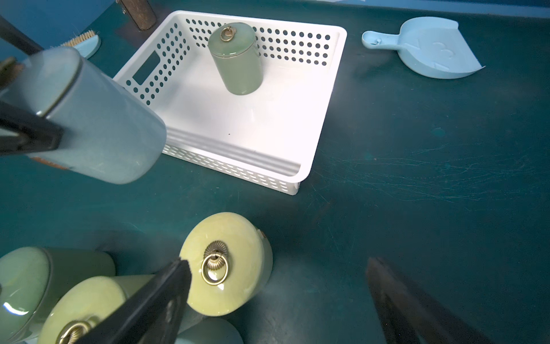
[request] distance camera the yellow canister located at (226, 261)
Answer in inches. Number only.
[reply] 6.7
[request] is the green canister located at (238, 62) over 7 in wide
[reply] No.
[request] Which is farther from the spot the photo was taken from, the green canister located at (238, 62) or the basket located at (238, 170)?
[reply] green canister
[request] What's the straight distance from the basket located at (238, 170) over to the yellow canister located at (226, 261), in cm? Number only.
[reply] 11.9
